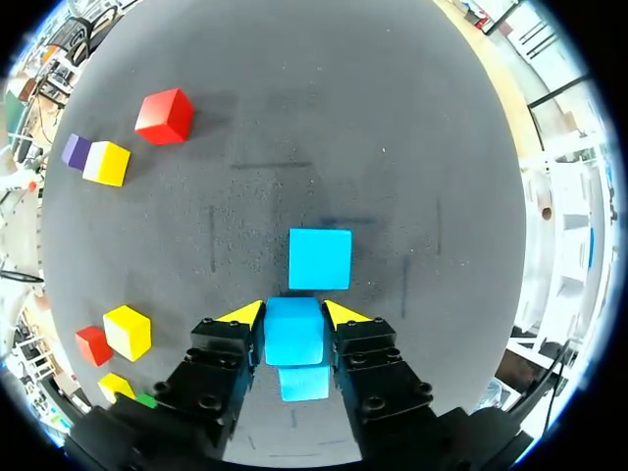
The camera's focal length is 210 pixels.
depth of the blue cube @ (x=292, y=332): In camera coordinates, the blue cube @ (x=292, y=332) has a depth of 89 mm.
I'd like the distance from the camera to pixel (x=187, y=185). Measured from the camera, pixel (x=187, y=185) is 125 mm away.
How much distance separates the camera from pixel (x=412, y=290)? From the look of it, pixel (x=412, y=290) is 132 mm from the camera.
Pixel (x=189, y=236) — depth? Looking through the camera, pixel (x=189, y=236) is about 125 mm away.
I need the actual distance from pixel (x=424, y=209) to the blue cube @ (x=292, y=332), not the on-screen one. The segment joining pixel (x=424, y=209) and the blue cube @ (x=292, y=332) has a length of 121 mm.
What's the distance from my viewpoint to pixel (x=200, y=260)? In camera coordinates, pixel (x=200, y=260) has a depth of 125 mm.
